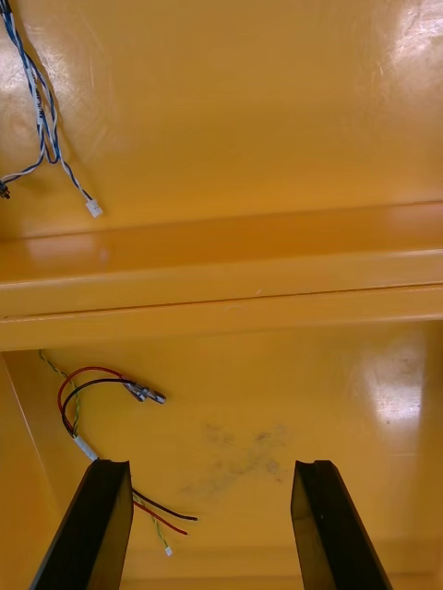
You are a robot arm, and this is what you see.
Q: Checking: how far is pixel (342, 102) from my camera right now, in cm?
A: 17.2cm
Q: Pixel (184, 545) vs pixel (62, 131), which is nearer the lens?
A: pixel (62, 131)
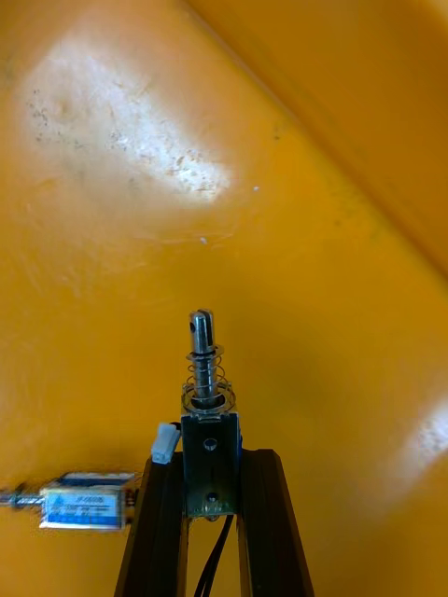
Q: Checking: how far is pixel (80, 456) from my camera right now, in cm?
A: 14.1cm
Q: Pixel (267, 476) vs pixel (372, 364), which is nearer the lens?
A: pixel (267, 476)
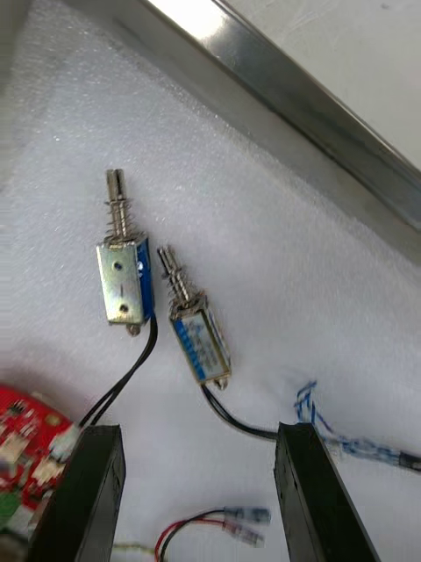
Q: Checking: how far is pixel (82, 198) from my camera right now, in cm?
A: 12.2cm
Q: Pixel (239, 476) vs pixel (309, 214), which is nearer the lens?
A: pixel (309, 214)
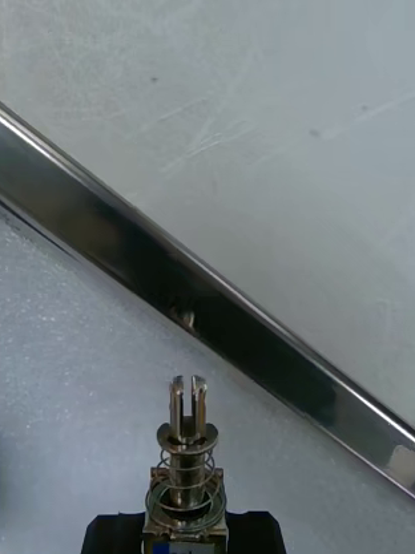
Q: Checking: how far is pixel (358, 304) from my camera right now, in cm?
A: 13.4cm
